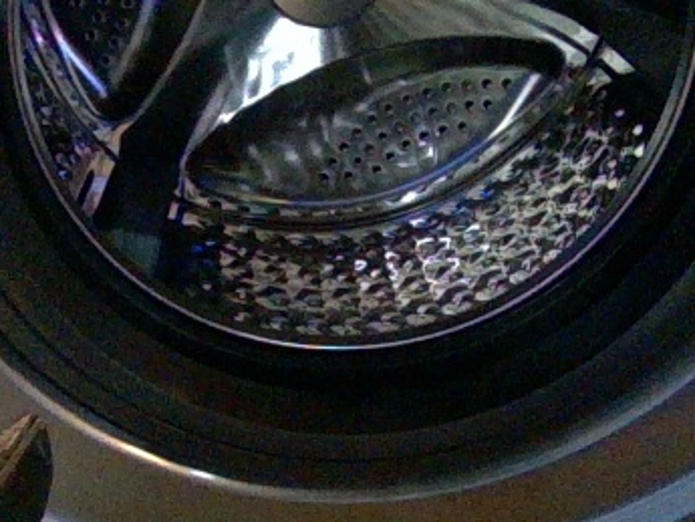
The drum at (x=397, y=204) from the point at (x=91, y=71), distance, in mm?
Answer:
313 mm
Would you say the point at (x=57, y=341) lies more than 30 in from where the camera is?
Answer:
No
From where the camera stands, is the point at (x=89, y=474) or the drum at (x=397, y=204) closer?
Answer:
The point at (x=89, y=474)
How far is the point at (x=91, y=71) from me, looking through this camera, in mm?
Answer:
727 mm
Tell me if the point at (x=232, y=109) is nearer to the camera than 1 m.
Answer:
Yes
